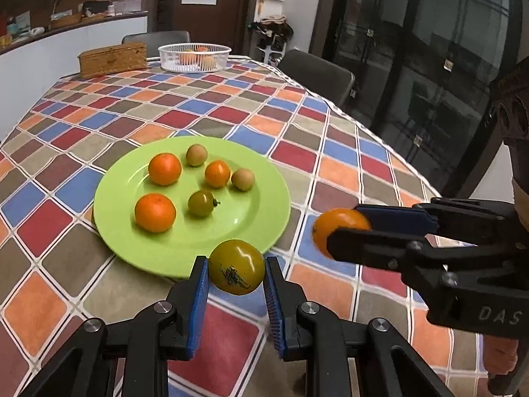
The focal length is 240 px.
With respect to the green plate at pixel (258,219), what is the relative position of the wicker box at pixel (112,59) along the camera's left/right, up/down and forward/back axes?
0.460 m left, 0.524 m up and 0.396 m forward.
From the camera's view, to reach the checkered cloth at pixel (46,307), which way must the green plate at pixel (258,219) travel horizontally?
Left.
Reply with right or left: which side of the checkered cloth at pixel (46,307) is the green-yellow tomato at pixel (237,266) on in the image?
Right.
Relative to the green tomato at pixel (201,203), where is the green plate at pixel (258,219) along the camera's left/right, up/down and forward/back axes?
0.059 m right, 0.016 m down and 0.009 m forward.
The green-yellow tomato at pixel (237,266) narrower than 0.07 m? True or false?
True.
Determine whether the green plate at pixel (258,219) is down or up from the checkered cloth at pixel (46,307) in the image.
Up.
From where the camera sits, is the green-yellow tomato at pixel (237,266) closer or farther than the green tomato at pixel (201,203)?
Closer.
